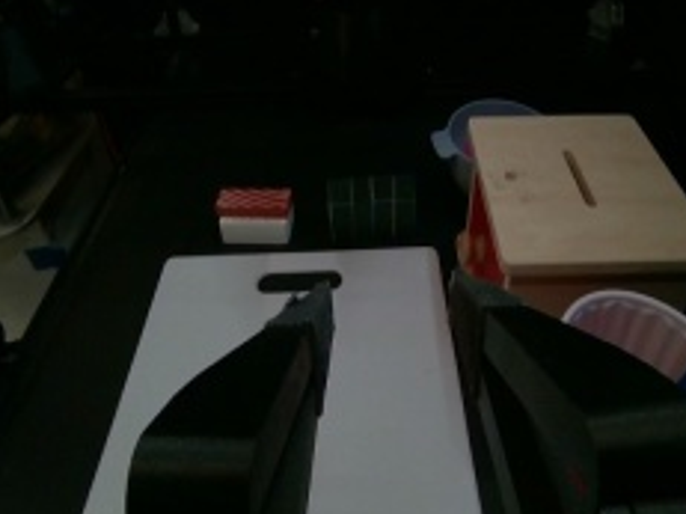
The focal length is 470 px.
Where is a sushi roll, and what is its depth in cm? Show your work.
Location: (375, 194)
Opposite edges: (328, 210), (414, 210)
Apparent span = 414 - 328 = 86 px
True span ~ 8.6 cm
Depth = focal length * true span / apparent span = 470 * 8.6 / 86 = 47.0 cm
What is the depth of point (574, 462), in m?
0.08
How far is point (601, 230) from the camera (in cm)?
31.3
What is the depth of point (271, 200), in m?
0.48
